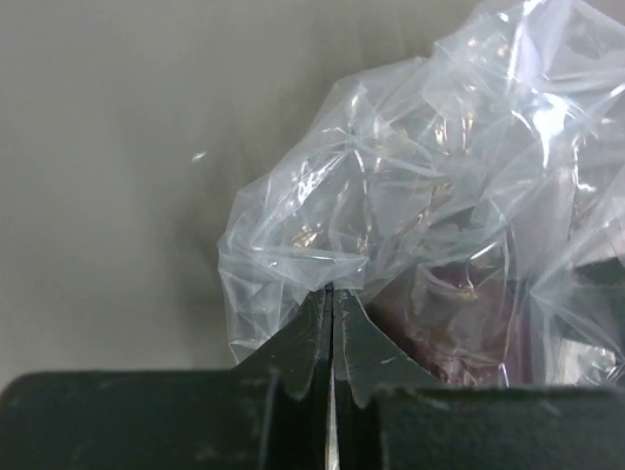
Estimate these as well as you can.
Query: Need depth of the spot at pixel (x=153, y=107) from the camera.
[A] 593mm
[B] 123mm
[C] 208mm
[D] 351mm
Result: B
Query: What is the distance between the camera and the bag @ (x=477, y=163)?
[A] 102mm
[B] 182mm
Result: B
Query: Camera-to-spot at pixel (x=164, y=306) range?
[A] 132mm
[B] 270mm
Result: A
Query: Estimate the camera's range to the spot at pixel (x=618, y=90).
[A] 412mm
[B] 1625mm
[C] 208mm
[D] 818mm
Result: C
